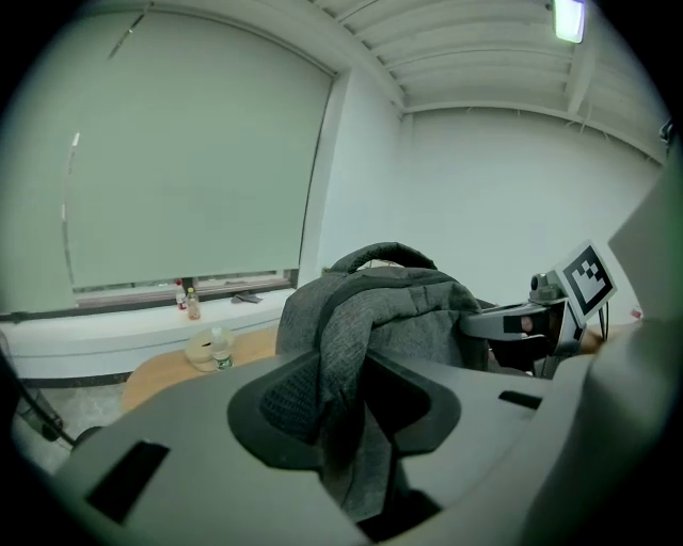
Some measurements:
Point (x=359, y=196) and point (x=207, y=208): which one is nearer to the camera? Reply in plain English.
Weighing point (x=359, y=196) against point (x=207, y=208) for camera distance, the nearer is point (x=207, y=208).
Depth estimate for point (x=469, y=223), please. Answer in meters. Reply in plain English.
The estimated depth of point (x=469, y=223) from the camera is 1.62m.
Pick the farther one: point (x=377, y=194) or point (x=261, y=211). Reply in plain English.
From the camera's viewpoint, the farther of point (x=377, y=194) and point (x=261, y=211) is point (x=377, y=194).
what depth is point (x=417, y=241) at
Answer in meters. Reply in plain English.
As far as I can tell, point (x=417, y=241) is 2.07m from the camera.
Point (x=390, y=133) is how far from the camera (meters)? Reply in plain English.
In this image, the depth of point (x=390, y=133) is roughly 1.75m.
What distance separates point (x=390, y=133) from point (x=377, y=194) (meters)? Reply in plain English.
Taking depth into account, point (x=390, y=133) and point (x=377, y=194) are 0.94m apart.
